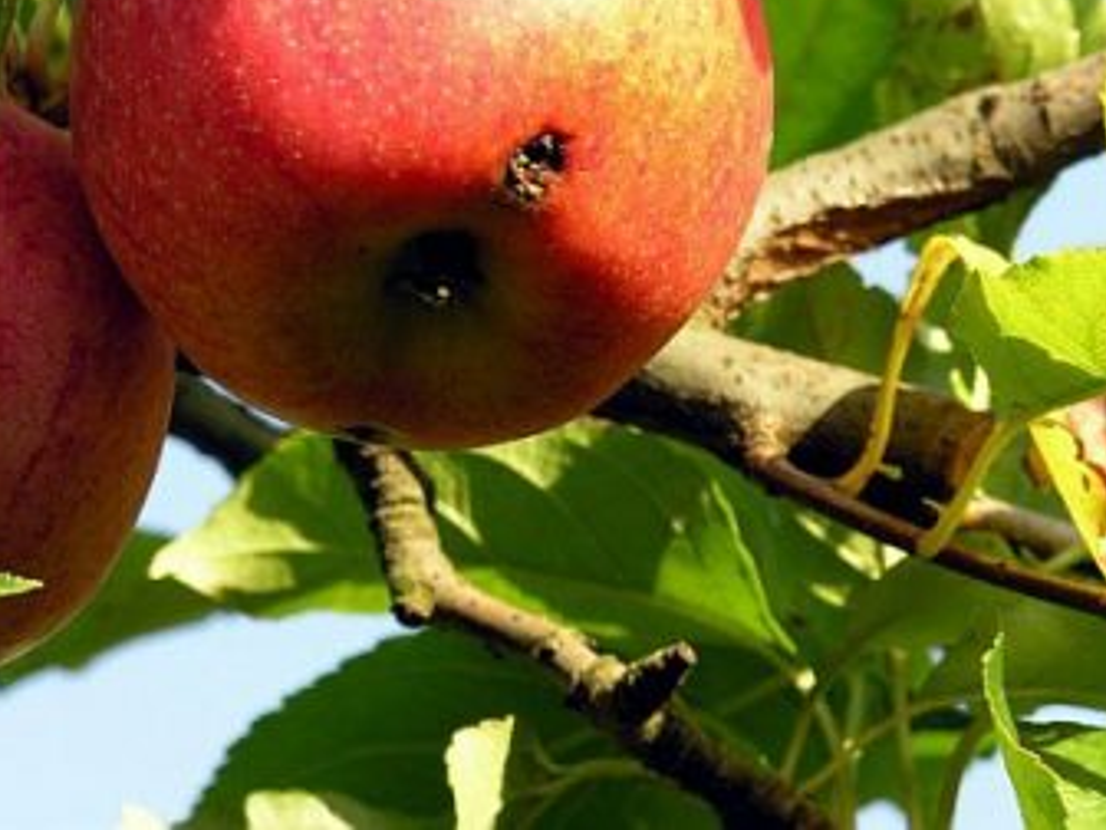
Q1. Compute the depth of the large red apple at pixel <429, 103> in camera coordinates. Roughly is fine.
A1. about 19 inches

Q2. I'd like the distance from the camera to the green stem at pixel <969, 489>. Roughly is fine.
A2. about 22 inches

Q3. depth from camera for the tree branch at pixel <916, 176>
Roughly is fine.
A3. about 24 inches

